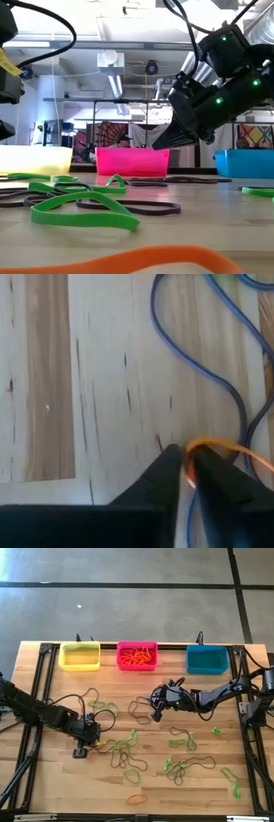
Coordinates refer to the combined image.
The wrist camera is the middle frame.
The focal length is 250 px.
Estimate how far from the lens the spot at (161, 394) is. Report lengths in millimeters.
108 millimeters.
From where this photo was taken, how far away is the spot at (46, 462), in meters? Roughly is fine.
0.11 meters.
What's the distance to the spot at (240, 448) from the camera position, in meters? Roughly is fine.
0.10 meters.
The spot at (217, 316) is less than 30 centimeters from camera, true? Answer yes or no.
Yes.
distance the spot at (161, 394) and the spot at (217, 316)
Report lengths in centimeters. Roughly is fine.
4 centimeters.
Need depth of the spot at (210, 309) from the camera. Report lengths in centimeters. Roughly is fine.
11 centimeters.
